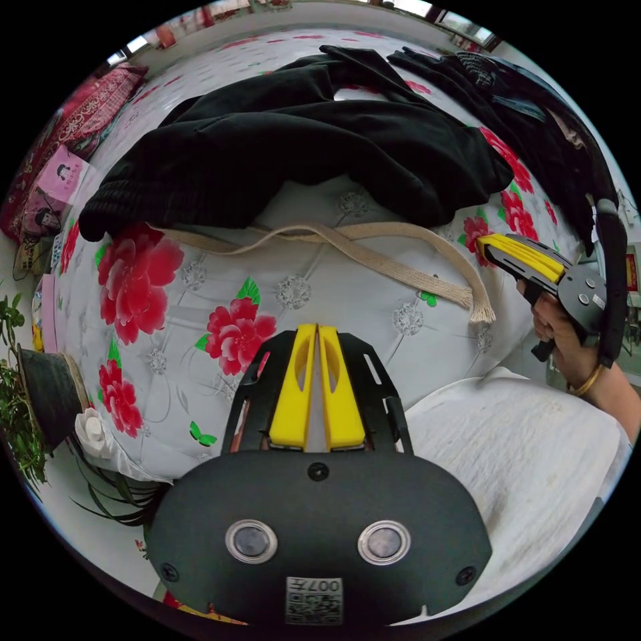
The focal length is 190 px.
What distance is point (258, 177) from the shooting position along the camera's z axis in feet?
0.394

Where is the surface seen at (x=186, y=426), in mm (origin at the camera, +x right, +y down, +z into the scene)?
(-153, 112, 159)

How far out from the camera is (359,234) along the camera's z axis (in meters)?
0.160

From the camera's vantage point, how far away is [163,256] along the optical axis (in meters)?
0.153

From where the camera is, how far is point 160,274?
155mm

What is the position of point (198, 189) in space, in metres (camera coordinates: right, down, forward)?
(-0.100, -0.110, 0.106)

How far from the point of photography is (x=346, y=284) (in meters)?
0.164

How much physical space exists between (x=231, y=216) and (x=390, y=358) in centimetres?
18.8

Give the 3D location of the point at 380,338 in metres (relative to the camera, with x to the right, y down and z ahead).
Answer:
(0.052, 0.011, 0.164)

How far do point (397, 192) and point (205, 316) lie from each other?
0.211 meters

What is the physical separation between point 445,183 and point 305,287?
181mm

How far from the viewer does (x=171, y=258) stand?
0.155 meters

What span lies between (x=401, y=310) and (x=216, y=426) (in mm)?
219

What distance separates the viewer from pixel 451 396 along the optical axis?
0.159 m

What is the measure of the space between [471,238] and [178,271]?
0.335m

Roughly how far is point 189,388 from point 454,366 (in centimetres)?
27.7

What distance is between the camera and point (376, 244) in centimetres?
16.4

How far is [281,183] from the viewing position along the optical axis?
13.8 centimetres
